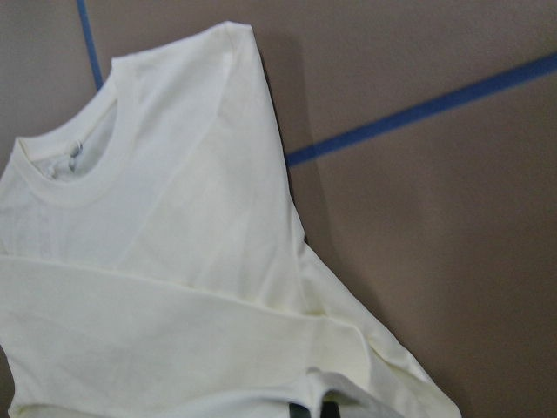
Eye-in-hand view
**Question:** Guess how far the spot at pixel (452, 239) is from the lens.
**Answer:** 25.7 cm.

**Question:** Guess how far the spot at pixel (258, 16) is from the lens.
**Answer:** 31.6 cm.

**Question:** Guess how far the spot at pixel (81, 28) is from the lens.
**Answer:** 40.4 cm.

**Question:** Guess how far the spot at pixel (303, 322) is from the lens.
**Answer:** 30.4 cm.

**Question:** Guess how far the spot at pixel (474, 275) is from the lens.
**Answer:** 25.2 cm.

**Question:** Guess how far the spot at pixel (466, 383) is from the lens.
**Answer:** 25.6 cm.

